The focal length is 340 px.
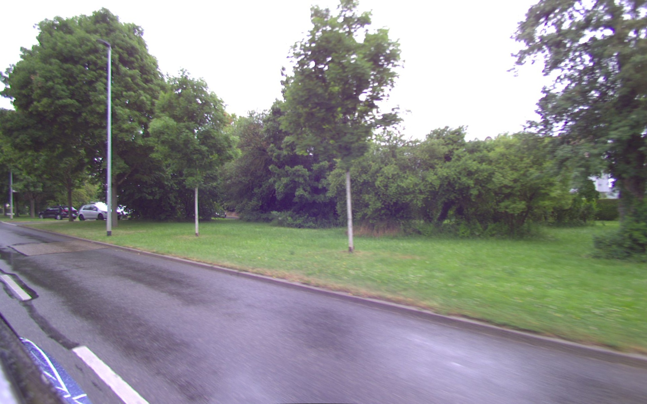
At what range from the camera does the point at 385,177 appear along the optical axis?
1595 centimetres

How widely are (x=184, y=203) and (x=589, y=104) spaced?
99.0 ft

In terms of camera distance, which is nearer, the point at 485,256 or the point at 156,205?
the point at 485,256

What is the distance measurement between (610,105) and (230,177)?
26598mm

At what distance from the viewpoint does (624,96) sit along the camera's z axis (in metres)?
8.66

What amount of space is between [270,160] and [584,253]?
2011cm

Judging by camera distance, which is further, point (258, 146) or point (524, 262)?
point (258, 146)

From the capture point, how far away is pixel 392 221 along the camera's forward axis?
16860 mm

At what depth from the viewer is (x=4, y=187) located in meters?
41.3

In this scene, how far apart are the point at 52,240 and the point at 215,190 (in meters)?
13.3

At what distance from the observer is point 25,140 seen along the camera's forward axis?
16627 millimetres

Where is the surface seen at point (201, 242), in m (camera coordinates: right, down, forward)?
(-4.20, 1.46, 12.07)

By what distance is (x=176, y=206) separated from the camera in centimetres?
3005

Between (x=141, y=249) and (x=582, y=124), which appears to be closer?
(x=582, y=124)

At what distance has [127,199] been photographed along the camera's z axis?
25.2 metres

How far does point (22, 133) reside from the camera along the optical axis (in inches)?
664

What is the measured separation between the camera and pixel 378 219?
689 inches

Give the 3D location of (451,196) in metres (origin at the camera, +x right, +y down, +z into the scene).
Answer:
(6.18, -0.19, 15.62)

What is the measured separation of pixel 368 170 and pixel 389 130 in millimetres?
8136

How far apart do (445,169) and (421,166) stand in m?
1.20

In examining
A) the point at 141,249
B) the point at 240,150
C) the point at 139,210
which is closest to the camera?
the point at 141,249

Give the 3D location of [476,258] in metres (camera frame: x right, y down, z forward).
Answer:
(3.65, 1.30, 7.77)

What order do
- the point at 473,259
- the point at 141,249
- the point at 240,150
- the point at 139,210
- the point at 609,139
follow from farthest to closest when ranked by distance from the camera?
the point at 139,210 > the point at 240,150 > the point at 141,249 > the point at 609,139 > the point at 473,259
